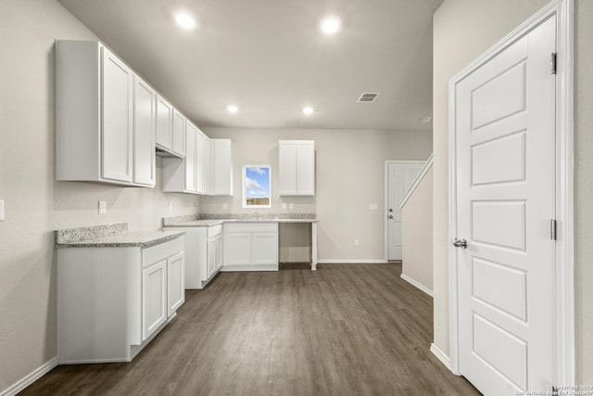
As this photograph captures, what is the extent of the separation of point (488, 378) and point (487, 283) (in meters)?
0.58

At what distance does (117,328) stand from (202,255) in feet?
5.91

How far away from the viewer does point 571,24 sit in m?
1.16

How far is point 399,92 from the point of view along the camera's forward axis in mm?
3773

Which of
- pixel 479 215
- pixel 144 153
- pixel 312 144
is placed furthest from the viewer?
pixel 312 144

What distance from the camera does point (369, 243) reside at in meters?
5.61

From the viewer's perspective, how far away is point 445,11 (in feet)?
6.90

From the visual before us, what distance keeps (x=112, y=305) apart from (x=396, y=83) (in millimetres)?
3857

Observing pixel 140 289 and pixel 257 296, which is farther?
pixel 257 296

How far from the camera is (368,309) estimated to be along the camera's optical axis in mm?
3102

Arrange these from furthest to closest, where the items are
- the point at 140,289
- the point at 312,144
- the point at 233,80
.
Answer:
the point at 312,144, the point at 233,80, the point at 140,289

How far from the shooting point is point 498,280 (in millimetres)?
1580

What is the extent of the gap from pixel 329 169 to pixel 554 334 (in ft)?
15.0

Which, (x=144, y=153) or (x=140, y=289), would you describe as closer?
(x=140, y=289)

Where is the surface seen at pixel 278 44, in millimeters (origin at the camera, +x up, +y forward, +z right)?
(1513, 2623, -178)

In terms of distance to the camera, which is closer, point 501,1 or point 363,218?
point 501,1

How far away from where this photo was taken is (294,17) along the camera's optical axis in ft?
7.39

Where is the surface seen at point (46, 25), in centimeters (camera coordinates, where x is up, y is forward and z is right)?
(128, 198, -185)

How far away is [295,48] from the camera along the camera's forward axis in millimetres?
2697

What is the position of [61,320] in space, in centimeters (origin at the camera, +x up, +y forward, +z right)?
(-93, 204, -179)

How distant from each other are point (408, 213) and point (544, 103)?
3114 millimetres

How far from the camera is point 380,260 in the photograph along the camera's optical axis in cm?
560

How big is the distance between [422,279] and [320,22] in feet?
11.3
